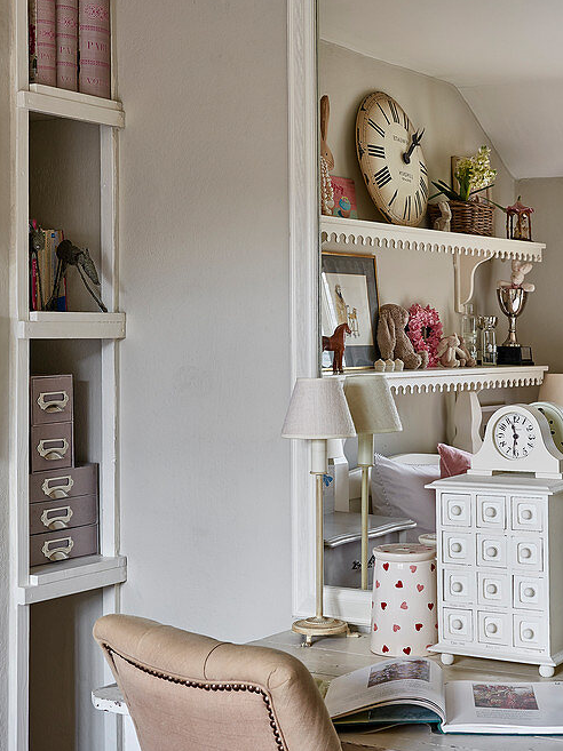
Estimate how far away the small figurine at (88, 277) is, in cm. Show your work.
Endpoints: (62, 239), (108, 311)
Real size ≈ 20.3 cm
Apparent size = √((108 − 62)² + (311 − 239)²) = 85 px
Focal length ≈ 1200 px
Depth = focal length × real size / apparent size = 1200 × 20.3 / 85 = 286.6 cm
